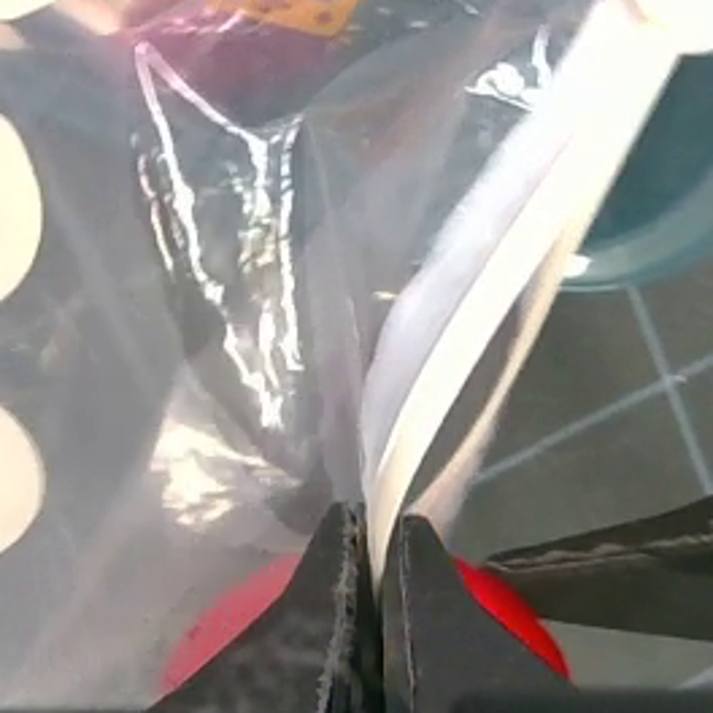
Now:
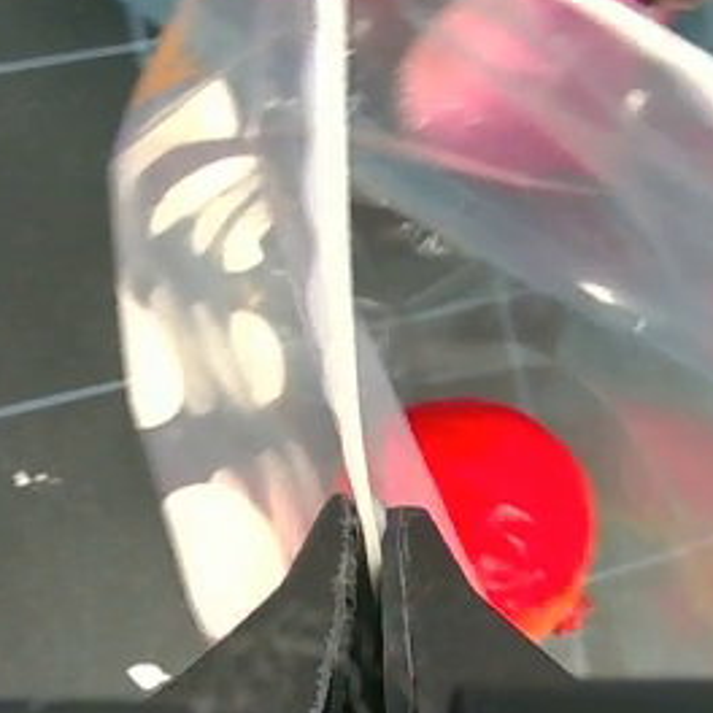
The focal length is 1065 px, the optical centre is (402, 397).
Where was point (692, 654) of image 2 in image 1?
hidden
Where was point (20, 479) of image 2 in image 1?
out of view
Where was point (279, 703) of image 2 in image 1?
on the gripper
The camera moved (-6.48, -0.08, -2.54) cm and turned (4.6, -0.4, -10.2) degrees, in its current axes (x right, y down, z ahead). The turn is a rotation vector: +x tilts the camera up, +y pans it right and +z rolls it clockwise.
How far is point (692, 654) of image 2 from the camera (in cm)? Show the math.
Match in image 1: hidden, so can't triangulate
Depth ≈ 39.8 cm
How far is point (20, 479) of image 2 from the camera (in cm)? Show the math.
Match in image 1: out of view, so can't triangulate
Depth ≈ 34.2 cm
